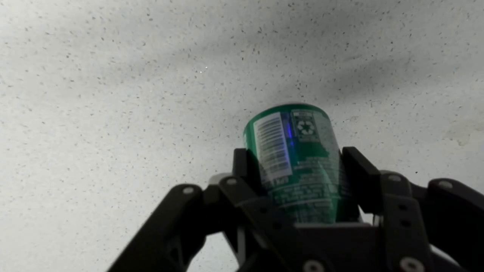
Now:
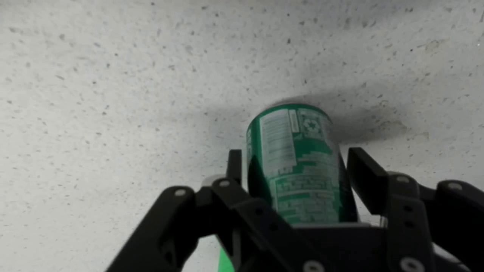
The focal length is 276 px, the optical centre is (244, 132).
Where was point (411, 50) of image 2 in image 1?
[343, 121]
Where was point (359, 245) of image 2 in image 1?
on the gripper
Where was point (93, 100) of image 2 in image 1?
[186, 155]
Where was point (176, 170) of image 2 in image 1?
hidden
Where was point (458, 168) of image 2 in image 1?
hidden
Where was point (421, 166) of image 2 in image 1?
hidden
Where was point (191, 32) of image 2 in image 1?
[238, 119]
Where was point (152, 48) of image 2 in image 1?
[220, 127]
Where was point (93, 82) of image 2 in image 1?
[189, 145]
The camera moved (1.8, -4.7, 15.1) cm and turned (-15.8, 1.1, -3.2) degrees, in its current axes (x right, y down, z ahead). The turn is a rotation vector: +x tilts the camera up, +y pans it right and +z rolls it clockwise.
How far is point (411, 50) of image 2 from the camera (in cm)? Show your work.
Same point in image 1: (343, 121)
Lens distortion: small
Corrected for the turn = (343, 121) rotated by (15.8, -1.1, 3.2) degrees = (344, 48)
Disparity in x = 344 - 411 = -67 px
Pixels from centre = 344 - 244 = 100 px
Depth = (focal length * move right - pixels from centre * move ahead) / disparity = (276 * 1.8 - 100 * 15.1) / (-67) = (496.8 - 1510) / (-67) = -1013.2 / (-67) = 15.1 cm
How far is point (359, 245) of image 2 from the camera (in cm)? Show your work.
Same point in image 1: it moves with the camera, so can't triangulate
Depth by eye: about 8.5 cm
